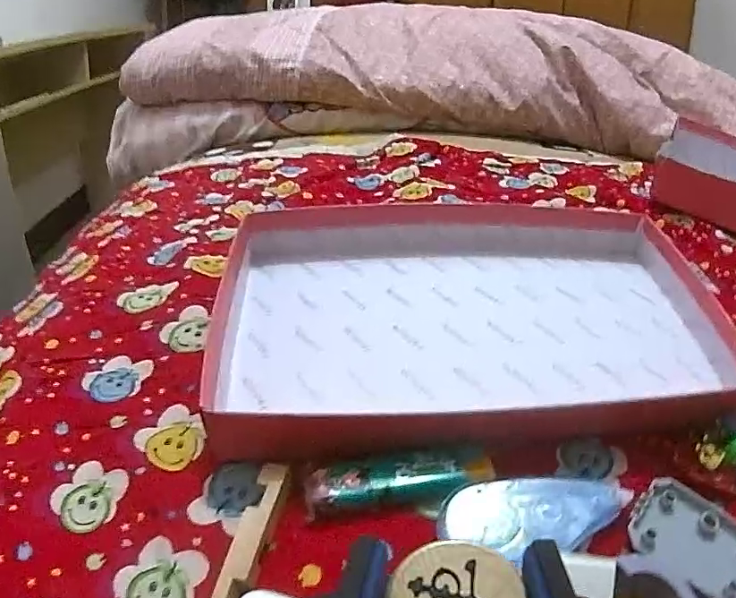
Between the empty tray at pixel (473, 420) and pixel (705, 46), the lens is nearest to the empty tray at pixel (473, 420).
From the lens, pixel (206, 149) is about 81.4 cm away.
The segment joining pixel (396, 523) and the empty tray at pixel (473, 420) has a length of 5.3 cm.
The actual distance between pixel (206, 149) and pixel (293, 503) is close to 71.4 cm.
As the crow flies, pixel (467, 286) to pixel (511, 79) is 58.7 cm.
